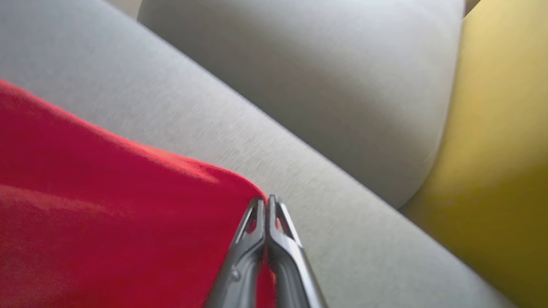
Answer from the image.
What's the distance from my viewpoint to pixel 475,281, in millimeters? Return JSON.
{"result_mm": 251}
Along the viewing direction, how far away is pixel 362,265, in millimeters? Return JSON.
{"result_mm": 203}
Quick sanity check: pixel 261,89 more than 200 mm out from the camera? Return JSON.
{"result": true}
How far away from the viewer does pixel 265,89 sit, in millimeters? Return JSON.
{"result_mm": 365}
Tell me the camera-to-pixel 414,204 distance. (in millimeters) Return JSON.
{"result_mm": 390}
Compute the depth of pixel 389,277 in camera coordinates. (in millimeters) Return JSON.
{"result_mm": 208}
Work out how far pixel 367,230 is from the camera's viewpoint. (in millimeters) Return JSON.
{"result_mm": 225}
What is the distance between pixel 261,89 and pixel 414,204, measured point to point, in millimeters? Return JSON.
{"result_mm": 302}
